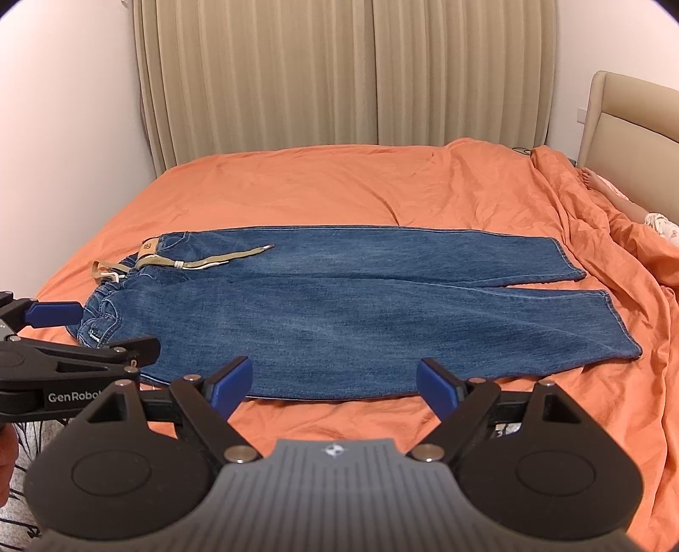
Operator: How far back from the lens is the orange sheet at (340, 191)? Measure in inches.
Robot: roughly 32.0 inches
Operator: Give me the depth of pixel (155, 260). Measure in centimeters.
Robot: roughly 53.8 centimeters
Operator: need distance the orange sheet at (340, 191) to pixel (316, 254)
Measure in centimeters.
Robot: roughly 29.5 centimeters
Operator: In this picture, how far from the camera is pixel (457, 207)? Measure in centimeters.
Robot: roughly 72.8 centimeters
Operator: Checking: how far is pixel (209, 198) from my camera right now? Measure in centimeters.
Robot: roughly 79.6 centimeters
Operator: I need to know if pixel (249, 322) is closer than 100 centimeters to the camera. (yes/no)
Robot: yes
